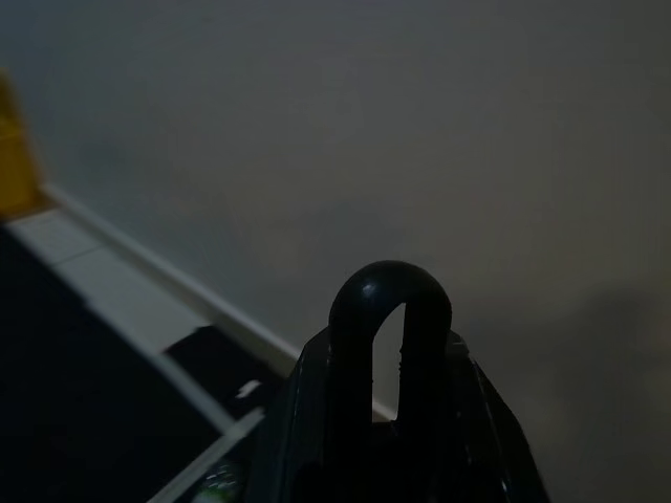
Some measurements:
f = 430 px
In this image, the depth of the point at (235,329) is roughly 96.4 centimeters.
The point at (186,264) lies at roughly 100.1 centimeters from the camera.
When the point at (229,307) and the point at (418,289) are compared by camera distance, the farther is the point at (229,307).
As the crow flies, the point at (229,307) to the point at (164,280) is 25.0 centimeters.
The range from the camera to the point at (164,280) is 109.0 centimeters.
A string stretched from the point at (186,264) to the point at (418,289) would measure 99.6 centimeters.
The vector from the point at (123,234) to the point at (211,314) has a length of 37.8 centimeters.
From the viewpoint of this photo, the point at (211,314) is 100.6 centimeters away.
